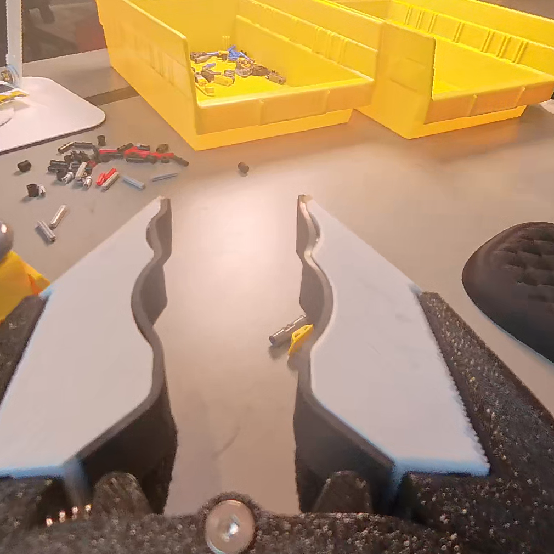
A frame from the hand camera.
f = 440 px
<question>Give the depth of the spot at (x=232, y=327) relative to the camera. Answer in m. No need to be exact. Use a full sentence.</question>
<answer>The distance between the lens and the spot at (x=232, y=327) is 0.25 metres.</answer>
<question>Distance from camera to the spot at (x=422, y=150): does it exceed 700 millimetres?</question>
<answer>no</answer>
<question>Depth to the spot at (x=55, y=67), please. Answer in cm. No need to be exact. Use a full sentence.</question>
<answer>From where the picture was taken, the spot at (x=55, y=67) is about 53 centimetres away.</answer>
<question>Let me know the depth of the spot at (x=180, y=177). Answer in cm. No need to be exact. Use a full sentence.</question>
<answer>The spot at (x=180, y=177) appears at a camera distance of 37 centimetres.</answer>
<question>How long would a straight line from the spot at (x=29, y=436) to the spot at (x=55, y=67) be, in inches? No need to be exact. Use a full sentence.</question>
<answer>The spot at (x=55, y=67) lies at a distance from the spot at (x=29, y=436) of about 24 inches.</answer>
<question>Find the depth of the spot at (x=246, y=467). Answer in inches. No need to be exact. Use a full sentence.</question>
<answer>The camera sees the spot at (x=246, y=467) at a depth of 8 inches.</answer>
